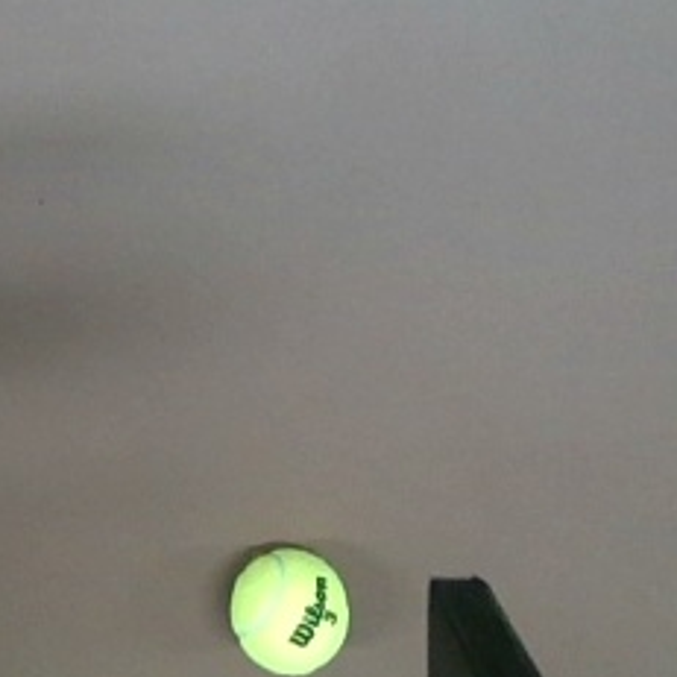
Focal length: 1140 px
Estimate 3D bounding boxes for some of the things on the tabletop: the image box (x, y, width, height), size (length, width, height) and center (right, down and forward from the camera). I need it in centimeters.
1. yellow tennis ball: [232, 548, 117, 129], [6.2, 5.9, 5.5], [-3.2, 15.3, 68.9] cm

